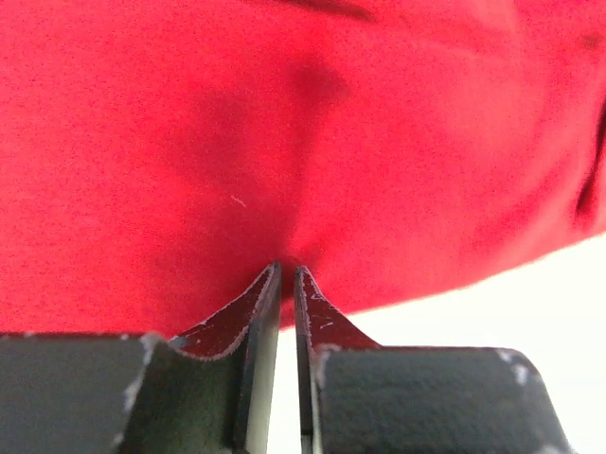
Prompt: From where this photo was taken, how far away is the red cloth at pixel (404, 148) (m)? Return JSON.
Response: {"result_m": 0.158}

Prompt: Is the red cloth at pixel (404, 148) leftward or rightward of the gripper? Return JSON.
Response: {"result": "right"}

